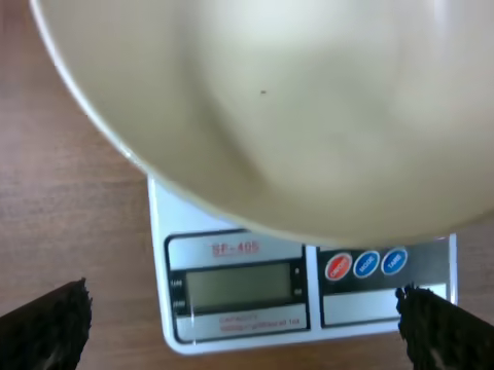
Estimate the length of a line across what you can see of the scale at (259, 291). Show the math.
Physical span: about 15.2 cm
Opposite edges: (155, 267), (455, 256)
Apparent span = sqrt((455 - 155)^2 + (267 - 256)^2) = 300 px
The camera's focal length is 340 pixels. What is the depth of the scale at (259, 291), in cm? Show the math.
Depth = focal length * physical span / apparent span = 340 * 15.2 / 300 = 17.2 cm
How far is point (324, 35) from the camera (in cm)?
15.1
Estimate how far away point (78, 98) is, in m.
0.080
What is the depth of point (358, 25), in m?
0.152
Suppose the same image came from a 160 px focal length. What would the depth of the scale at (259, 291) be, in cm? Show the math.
Depth = focal length * physical span / apparent span = 160 * 15.2 / 300 = 8.1 cm
